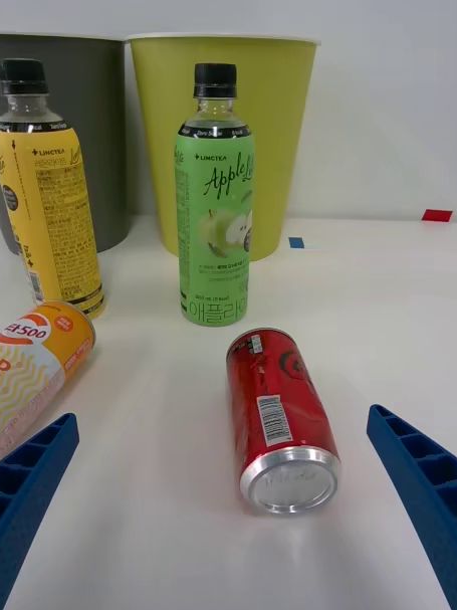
Prompt: distance from camera to the point at [359, 1]? A rough figure will do.
Response: 47 centimetres, roughly.

Prompt: Point to a green bottle.
Response: [216, 213]

Prompt: Please report the distance between the lens and the light green bin near [275, 125]. A rough figure will do.
Response: About 40 centimetres.

Prompt: Which is the more distant of the point at [133, 297] and the yellow-labelled bottle?
Response: It would be the point at [133, 297].

